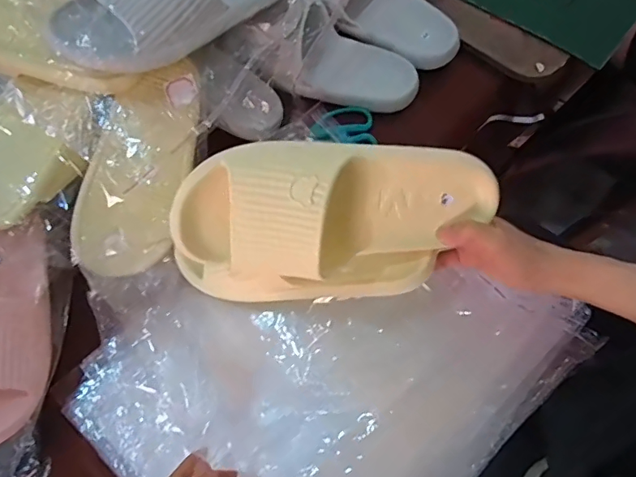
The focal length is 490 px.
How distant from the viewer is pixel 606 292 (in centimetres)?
40.5

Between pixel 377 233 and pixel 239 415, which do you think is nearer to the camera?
pixel 377 233

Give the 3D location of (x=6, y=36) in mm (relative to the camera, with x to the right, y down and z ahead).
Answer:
(-326, -212, 513)

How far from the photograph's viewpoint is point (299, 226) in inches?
14.36

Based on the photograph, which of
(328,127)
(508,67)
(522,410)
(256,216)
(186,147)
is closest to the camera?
(256,216)

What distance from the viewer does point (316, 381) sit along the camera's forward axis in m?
0.495

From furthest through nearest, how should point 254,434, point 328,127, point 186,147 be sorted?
point 328,127 > point 186,147 > point 254,434

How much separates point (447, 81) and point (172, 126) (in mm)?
388

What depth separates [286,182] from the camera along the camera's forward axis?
1.194 ft

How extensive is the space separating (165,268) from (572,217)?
1.017 meters

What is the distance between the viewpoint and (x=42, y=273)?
51.0 cm

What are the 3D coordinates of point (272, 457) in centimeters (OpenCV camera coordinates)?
(-4.3, 20.7, 46.3)

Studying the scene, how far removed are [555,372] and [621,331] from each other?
2.82 inches

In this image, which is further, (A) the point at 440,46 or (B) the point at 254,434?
(A) the point at 440,46

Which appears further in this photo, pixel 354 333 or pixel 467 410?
pixel 354 333

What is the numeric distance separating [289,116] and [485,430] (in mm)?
437

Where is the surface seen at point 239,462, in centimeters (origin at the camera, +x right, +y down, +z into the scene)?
(-7.4, 21.2, 46.4)

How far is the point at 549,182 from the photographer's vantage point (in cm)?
117.8

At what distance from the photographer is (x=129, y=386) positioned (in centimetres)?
48.3

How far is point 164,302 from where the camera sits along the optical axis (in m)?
0.511

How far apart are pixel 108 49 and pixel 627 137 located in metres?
0.689

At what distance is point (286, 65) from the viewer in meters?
0.629

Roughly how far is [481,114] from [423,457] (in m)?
0.496
